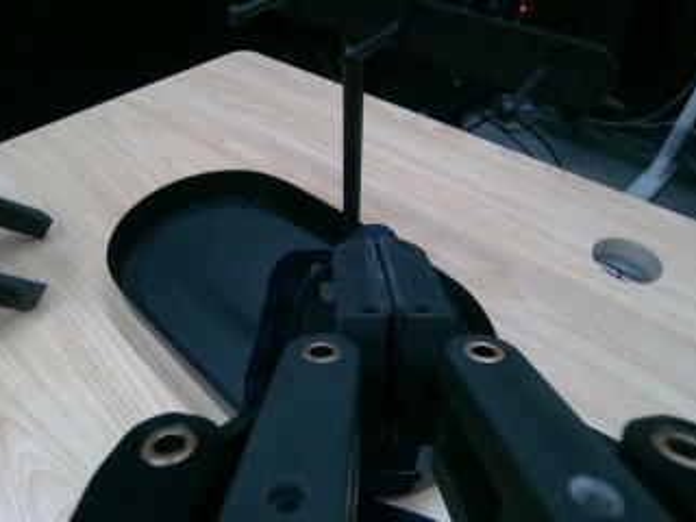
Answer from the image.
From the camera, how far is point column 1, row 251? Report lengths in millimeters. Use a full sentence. The distance between the camera and point column 1, row 251 comes out to 369 millimeters.
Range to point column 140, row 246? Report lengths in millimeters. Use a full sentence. Measured from the camera, point column 140, row 246 is 370 millimeters away.
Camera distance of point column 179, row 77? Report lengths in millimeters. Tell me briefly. The depth at point column 179, row 77 is 595 millimeters.
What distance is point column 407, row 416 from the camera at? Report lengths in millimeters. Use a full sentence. The z-distance from the camera to point column 407, row 416 is 83 millimeters.
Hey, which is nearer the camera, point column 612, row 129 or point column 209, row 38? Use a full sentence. Of point column 612, row 129 and point column 209, row 38, the one in front from the camera's view is point column 209, row 38.
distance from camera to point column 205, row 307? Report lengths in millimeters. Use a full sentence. The photo places point column 205, row 307 at a depth of 326 millimeters.
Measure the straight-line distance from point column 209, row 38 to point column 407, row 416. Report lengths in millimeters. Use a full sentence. Going straight from point column 209, row 38 to point column 407, row 416 covers 1329 millimeters.
